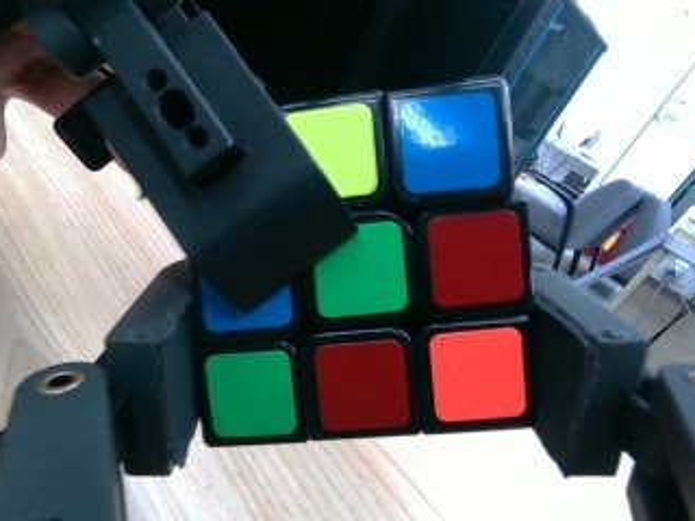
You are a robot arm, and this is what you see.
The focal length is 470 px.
I want to know how far the surface at x=452, y=129 is from the surface at x=455, y=239.
[1] 51 millimetres
[2] 17 millimetres
[3] 29 millimetres
Answer:
2
Which is the closer of the two, the surface at x=455, y=239 or the surface at x=611, y=168?
[1] the surface at x=455, y=239
[2] the surface at x=611, y=168
Answer:
1
Along the viewing direction, how far away is the surface at x=153, y=44?
[1] 34 millimetres
[2] 112 millimetres
[3] 62 millimetres
Answer:
3
What's the distance to the surface at x=452, y=129 from the camera position?
[1] 126 millimetres
[2] 222 millimetres
[3] 41 millimetres
[4] 72 millimetres
Answer:
4
So how far away from us is the surface at x=687, y=233 in this picture?
[1] 4967 millimetres
[2] 1406 millimetres
[3] 2141 millimetres
[4] 3261 millimetres
Answer:
2
distance from the surface at x=687, y=233 to the surface at x=153, y=44?
[1] 846 millimetres
[2] 2344 millimetres
[3] 1669 millimetres
[4] 1188 millimetres
Answer:
3
How far is the surface at x=446, y=248 away from the surface at x=413, y=305?
Answer:
10 millimetres
